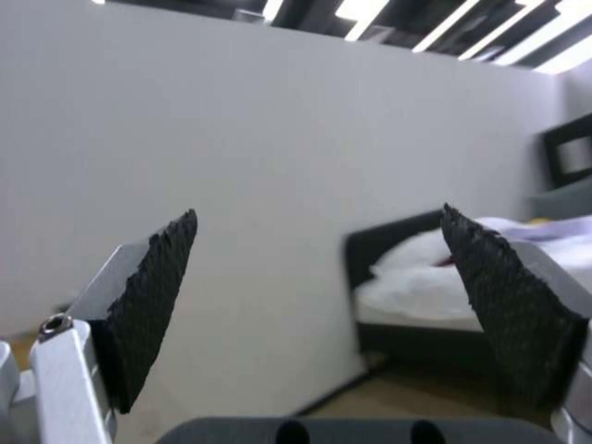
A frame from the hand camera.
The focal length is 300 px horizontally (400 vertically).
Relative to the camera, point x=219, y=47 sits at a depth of 1.93 m.
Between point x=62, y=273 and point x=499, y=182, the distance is 3.87 m.
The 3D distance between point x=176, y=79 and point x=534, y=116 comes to 4.40 m.
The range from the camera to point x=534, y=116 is 3.92 m.
